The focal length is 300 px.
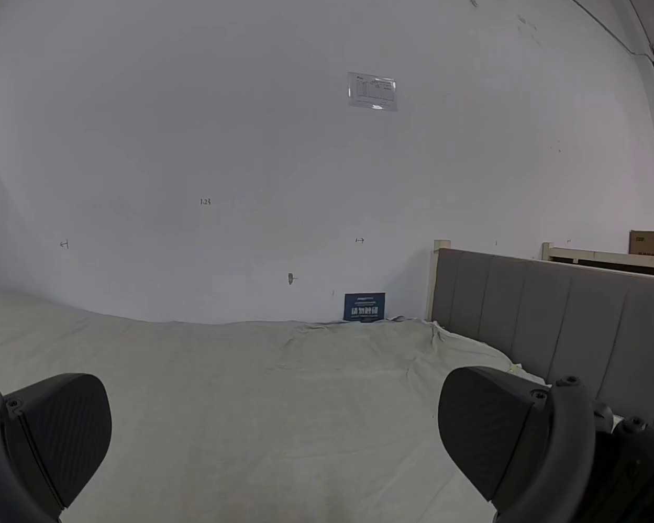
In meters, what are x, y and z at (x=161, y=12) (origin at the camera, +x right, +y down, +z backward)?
(-0.703, -1.106, -0.858)

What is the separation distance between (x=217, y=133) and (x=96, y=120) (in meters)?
0.554

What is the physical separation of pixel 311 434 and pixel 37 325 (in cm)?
93.8

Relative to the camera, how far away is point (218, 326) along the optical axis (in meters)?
1.008

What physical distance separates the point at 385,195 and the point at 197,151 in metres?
0.766

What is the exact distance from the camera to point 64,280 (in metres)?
0.926

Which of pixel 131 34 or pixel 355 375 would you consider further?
pixel 131 34

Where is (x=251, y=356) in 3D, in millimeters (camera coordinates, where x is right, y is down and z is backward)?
(-205, 271, -794)

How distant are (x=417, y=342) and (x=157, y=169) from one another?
1117 mm

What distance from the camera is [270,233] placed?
1.101m

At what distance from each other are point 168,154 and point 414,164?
1012mm

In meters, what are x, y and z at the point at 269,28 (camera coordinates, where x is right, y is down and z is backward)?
(-0.210, -0.987, -0.987)

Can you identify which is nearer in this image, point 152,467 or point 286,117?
point 152,467

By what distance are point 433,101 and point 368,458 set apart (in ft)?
4.441

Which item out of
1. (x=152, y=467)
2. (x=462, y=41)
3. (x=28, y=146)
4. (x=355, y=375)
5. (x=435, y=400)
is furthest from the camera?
(x=462, y=41)

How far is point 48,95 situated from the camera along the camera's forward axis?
78.3 cm

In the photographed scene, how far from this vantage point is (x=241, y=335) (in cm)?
94.8

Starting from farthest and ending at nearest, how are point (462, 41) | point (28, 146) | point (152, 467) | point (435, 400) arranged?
point (462, 41)
point (28, 146)
point (435, 400)
point (152, 467)

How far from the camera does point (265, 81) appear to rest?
3.340 feet

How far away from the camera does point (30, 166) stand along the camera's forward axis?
81.5cm

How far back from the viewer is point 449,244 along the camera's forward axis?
1.170 metres

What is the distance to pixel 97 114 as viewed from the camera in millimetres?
872

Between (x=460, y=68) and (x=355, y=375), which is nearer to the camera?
(x=355, y=375)
